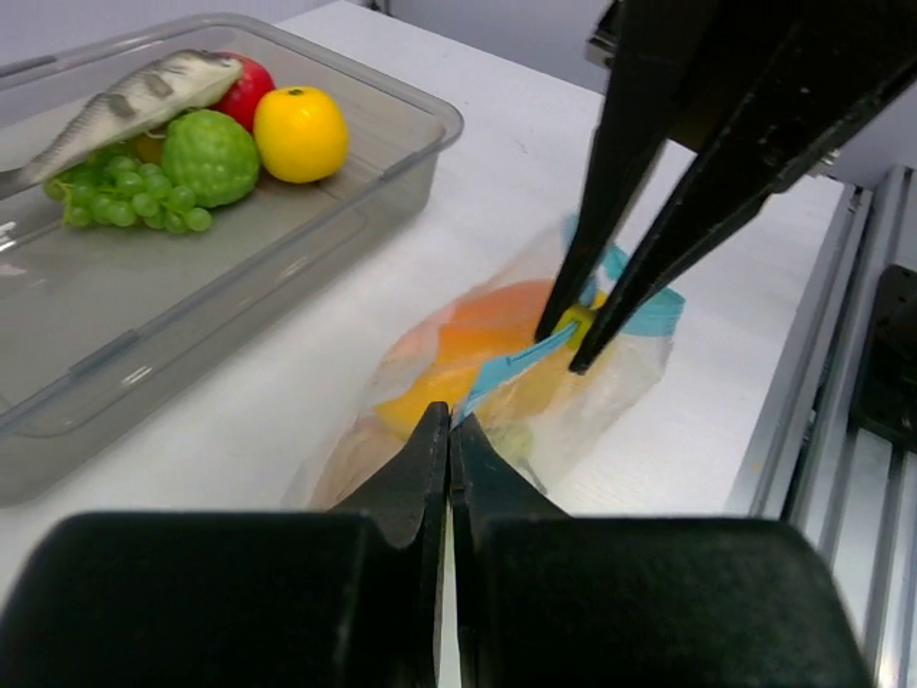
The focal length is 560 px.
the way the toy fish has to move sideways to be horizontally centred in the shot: right.
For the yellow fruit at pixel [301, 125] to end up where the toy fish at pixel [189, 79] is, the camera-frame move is 0.08 m to the left, 0.03 m up and 0.02 m back.
